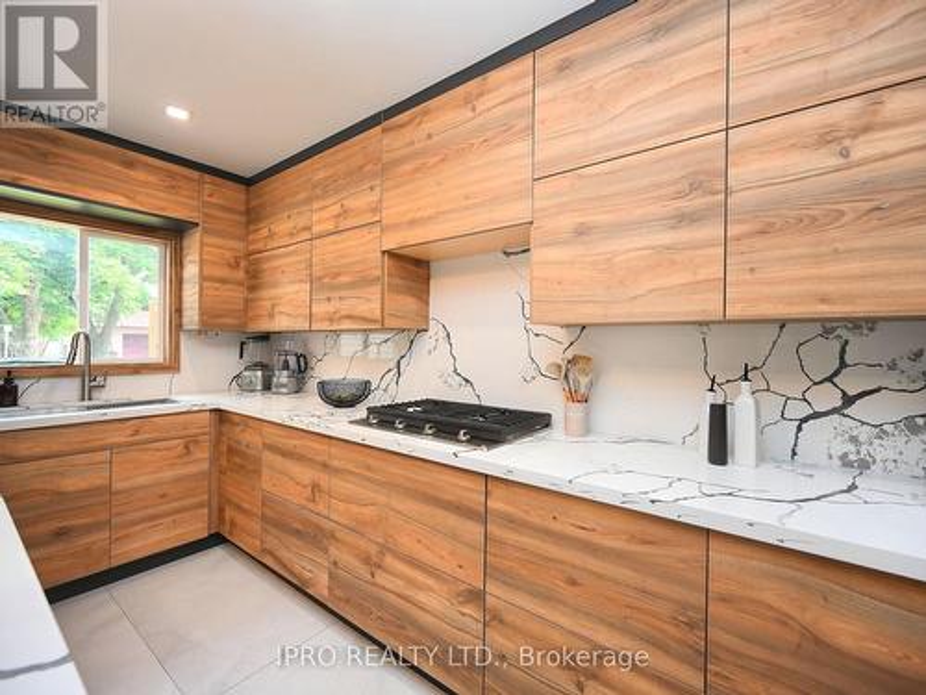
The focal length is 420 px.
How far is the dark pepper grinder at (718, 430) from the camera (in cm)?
121.2
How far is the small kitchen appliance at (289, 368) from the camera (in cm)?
280.1
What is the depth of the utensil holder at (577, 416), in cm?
160.1
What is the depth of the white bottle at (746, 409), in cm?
121.3
